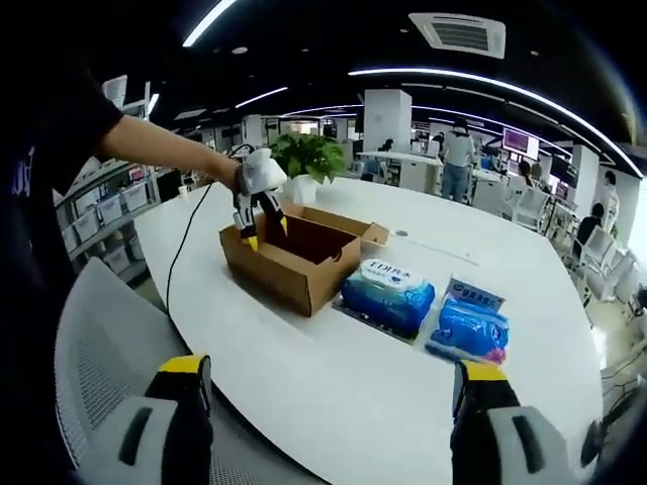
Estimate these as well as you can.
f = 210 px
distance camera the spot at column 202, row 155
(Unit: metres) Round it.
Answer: about 0.29 metres
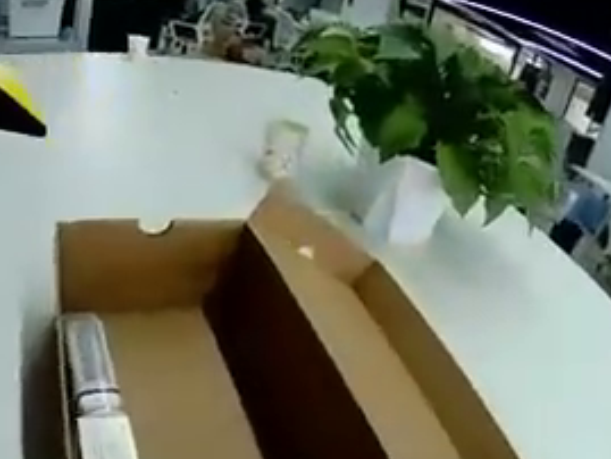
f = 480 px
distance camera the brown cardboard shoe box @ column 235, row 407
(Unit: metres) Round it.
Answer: about 0.33 metres
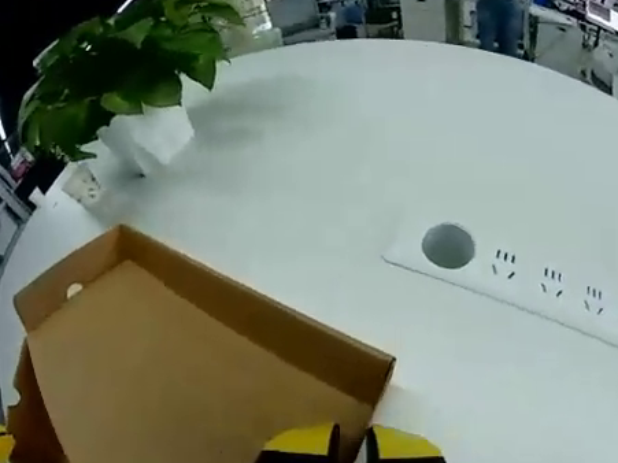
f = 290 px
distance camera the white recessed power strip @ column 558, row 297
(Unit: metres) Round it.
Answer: about 0.15 metres
